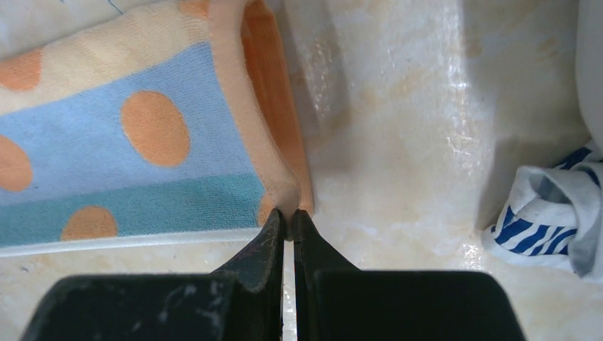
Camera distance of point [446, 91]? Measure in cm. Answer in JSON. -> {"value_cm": 13.8}
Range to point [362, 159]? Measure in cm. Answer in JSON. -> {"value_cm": 16.2}
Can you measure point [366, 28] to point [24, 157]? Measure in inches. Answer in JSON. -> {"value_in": 9.2}
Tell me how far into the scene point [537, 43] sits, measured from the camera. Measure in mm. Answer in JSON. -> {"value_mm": 123}
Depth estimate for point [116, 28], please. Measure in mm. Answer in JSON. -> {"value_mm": 152}
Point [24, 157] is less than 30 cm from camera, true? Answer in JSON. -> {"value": true}
